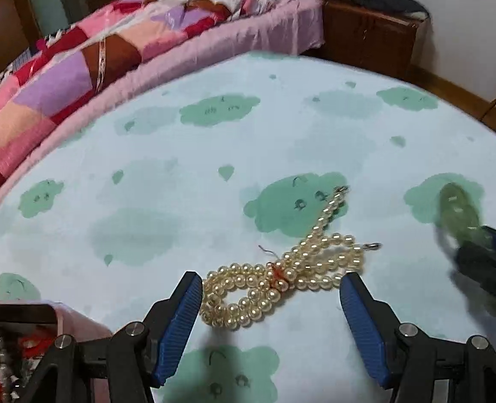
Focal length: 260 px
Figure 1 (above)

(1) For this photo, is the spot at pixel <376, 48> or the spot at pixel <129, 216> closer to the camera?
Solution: The spot at pixel <129, 216>.
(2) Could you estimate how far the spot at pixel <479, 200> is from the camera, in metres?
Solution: ~0.136 m.
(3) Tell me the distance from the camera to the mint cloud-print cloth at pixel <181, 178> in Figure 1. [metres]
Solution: ~0.183 m.
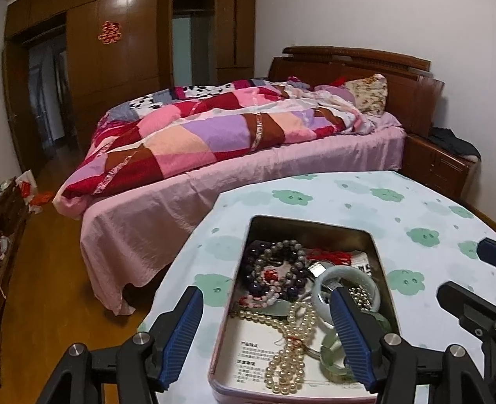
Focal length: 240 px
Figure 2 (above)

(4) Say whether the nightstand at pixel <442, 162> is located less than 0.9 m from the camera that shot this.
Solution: No.
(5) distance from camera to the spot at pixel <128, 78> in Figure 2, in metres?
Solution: ~2.457 m.
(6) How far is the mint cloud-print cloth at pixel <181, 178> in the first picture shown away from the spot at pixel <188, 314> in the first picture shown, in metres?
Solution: ~0.107 m.
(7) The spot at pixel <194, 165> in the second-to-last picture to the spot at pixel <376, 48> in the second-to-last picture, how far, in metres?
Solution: ~1.356 m.
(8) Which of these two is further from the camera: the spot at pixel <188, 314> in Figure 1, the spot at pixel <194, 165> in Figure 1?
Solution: The spot at pixel <194, 165> in Figure 1.
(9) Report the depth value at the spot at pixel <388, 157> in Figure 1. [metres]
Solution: ~0.170 m.
